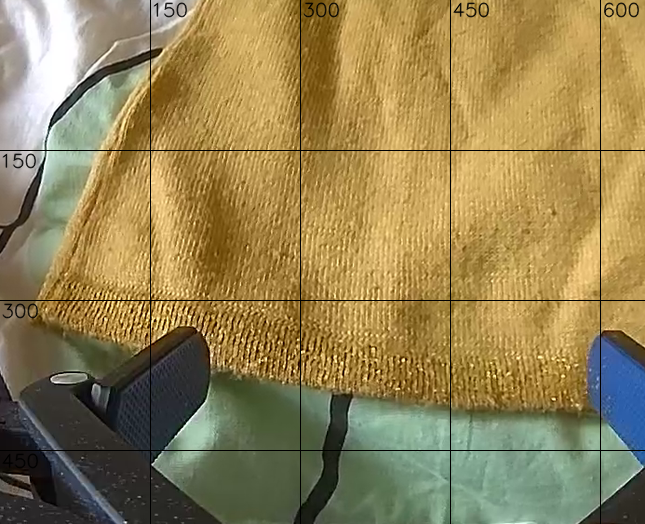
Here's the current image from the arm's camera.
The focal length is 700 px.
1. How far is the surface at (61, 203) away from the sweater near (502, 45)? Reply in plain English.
The Euclidean distance from the surface at (61, 203) to the sweater near (502, 45) measures 18.1 centimetres.
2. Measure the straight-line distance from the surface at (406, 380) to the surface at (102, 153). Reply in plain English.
The direct distance between the surface at (406, 380) and the surface at (102, 153) works out to 13.5 centimetres.
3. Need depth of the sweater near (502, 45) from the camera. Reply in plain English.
From where the picture was taken, the sweater near (502, 45) is about 26.0 centimetres away.
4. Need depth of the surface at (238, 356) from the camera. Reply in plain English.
Measured from the camera, the surface at (238, 356) is 19.8 centimetres away.
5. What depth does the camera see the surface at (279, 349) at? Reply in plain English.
The camera sees the surface at (279, 349) at a depth of 20.1 centimetres.
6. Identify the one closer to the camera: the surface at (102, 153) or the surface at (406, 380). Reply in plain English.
Between the surface at (406, 380) and the surface at (102, 153), the nearer to the camera turns out to be the surface at (406, 380).
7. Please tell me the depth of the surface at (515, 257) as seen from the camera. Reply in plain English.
The surface at (515, 257) is at a depth of 21.9 centimetres.
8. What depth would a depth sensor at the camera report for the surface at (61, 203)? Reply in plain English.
The surface at (61, 203) appears at a camera distance of 24.5 centimetres.
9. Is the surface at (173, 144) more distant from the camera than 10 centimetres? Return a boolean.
true
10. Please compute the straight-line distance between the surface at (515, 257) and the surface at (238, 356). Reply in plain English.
Between the surface at (515, 257) and the surface at (238, 356), the distance is 9.3 centimetres.
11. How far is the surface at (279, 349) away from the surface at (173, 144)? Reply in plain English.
Going straight from the surface at (279, 349) to the surface at (173, 144) covers 9.2 centimetres.
